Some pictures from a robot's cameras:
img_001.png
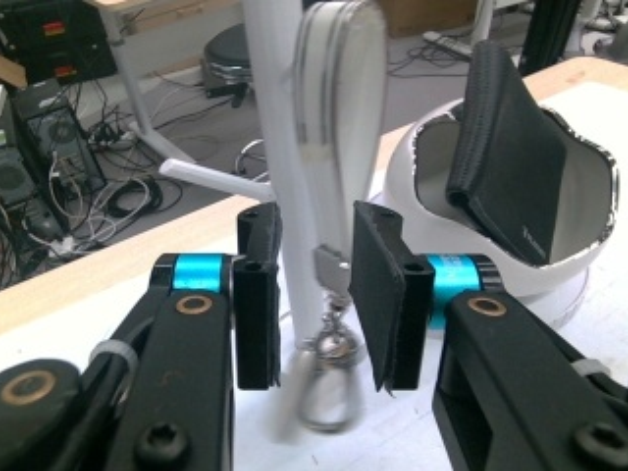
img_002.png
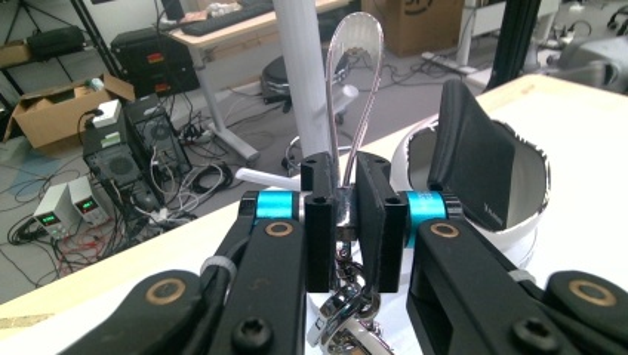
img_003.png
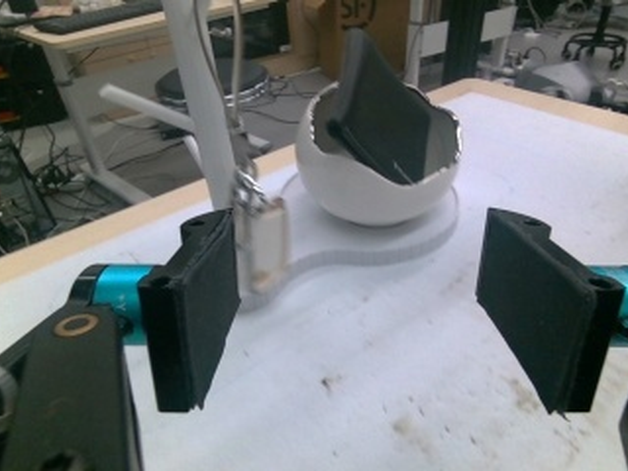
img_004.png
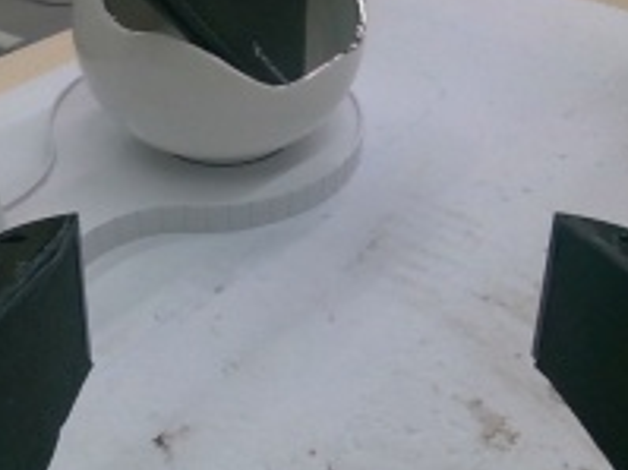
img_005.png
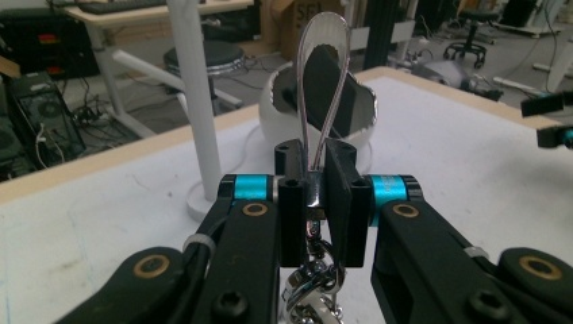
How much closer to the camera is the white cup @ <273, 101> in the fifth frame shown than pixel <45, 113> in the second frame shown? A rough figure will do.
166 cm

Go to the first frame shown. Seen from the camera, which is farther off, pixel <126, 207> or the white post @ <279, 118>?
pixel <126, 207>

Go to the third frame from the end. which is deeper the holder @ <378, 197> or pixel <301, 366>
the holder @ <378, 197>

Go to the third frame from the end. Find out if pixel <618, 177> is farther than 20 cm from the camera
yes

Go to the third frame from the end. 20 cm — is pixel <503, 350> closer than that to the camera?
no

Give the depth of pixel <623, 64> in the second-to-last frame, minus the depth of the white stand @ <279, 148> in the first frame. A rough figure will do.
31 cm

